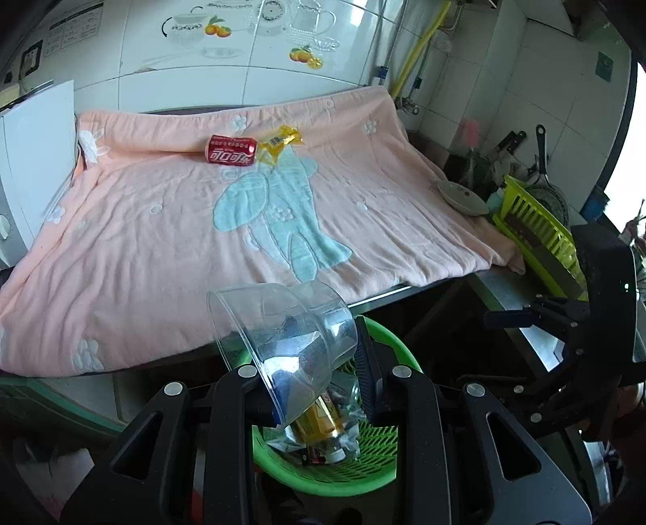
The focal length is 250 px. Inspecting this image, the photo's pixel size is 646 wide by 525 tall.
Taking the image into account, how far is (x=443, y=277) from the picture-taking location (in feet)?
1.25

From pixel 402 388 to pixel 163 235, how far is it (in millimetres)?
356

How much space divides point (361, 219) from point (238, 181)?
0.25 metres

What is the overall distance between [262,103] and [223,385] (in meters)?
0.66

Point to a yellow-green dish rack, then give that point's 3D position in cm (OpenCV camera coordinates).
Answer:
(537, 226), at (53.0, -8.5, 44.9)

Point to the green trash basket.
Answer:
(323, 477)

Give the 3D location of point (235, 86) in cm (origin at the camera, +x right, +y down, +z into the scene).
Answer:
(-21.8, -42.7, 47.1)

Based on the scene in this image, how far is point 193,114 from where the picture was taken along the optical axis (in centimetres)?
45.6

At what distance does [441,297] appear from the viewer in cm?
56.3

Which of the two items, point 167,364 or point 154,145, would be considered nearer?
point 167,364

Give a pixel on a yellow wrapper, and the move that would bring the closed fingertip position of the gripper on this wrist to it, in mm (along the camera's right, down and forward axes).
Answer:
[281, 141], offset (-98, -299, 373)

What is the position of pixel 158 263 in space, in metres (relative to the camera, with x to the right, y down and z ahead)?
(-0.212, 0.004, 0.266)

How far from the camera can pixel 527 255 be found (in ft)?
1.59

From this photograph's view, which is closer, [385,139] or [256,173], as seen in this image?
[256,173]

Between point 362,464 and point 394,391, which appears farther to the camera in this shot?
point 362,464

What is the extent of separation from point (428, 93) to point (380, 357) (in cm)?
94.7

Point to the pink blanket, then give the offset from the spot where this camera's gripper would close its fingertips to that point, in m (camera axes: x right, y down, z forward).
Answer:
(162,242), offset (-0.226, -0.060, 0.162)

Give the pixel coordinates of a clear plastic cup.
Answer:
(283,335)

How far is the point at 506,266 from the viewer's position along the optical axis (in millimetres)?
505

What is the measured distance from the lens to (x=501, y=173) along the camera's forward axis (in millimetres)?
636

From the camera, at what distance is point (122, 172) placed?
386mm

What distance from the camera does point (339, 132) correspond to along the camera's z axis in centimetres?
62.3

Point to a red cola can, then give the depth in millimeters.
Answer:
(232, 150), 461 millimeters
